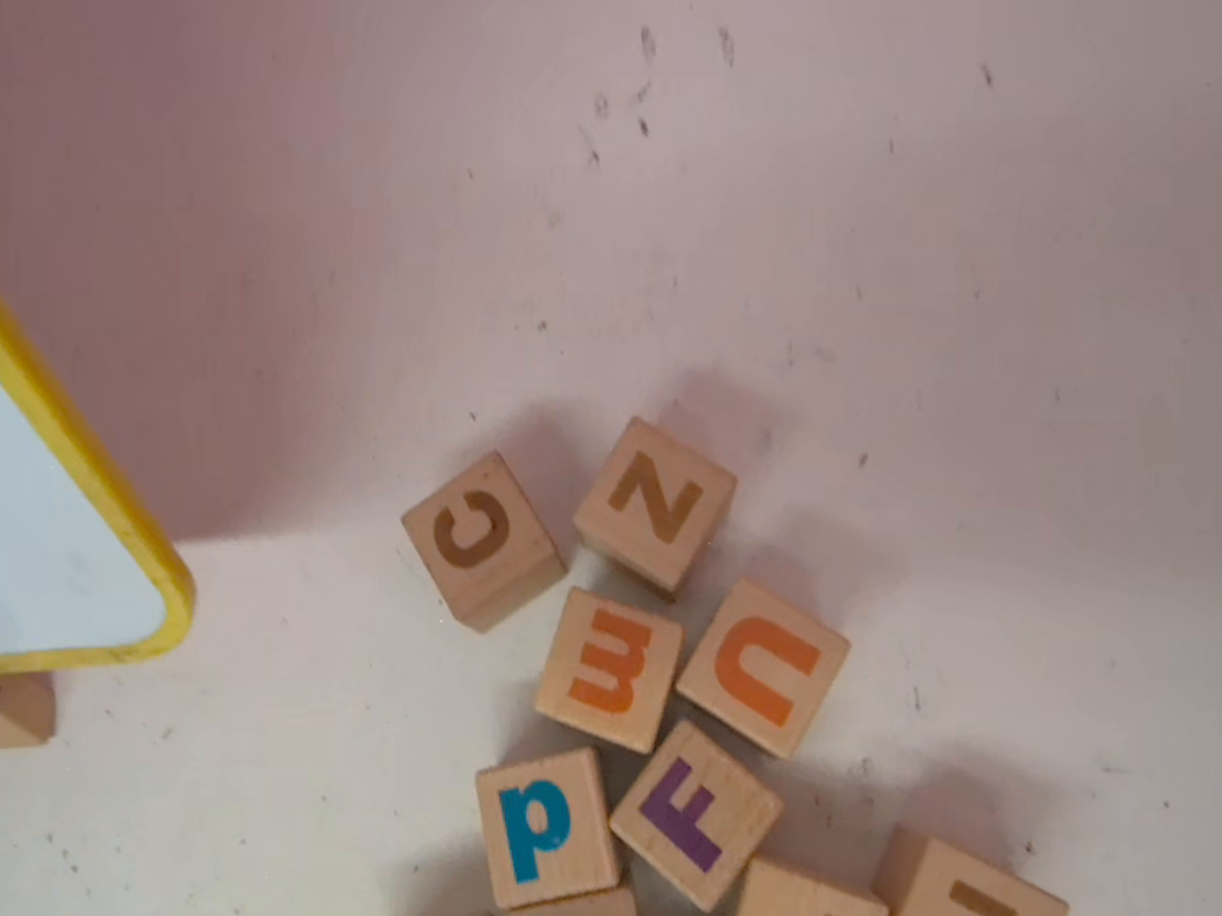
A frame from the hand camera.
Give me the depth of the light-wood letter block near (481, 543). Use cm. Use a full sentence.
The camera sees the light-wood letter block near (481, 543) at a depth of 22.9 cm.
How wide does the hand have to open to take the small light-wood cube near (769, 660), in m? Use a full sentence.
For the small light-wood cube near (769, 660), the width is 0.029 m.
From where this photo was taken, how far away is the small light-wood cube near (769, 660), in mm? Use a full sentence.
In camera coordinates, the small light-wood cube near (769, 660) has a depth of 208 mm.
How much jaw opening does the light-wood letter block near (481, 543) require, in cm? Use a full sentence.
The physical width of the light-wood letter block near (481, 543) comes out to 3.0 cm.
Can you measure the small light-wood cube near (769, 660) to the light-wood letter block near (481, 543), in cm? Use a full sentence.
The distance from the small light-wood cube near (769, 660) to the light-wood letter block near (481, 543) is 7.5 cm.
